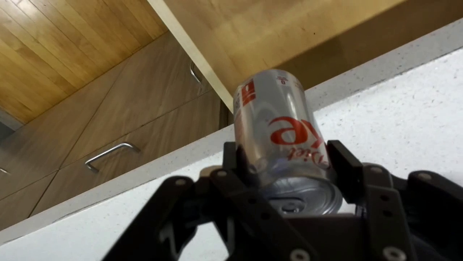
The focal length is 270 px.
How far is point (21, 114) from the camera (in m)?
1.33
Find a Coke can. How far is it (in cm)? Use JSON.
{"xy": [279, 138], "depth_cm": 14.1}
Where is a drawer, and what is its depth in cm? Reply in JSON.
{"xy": [188, 123], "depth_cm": 42.7}
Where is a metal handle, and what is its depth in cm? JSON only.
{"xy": [124, 144], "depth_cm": 43.3}
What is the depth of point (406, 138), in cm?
25.4
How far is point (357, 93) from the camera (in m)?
0.23
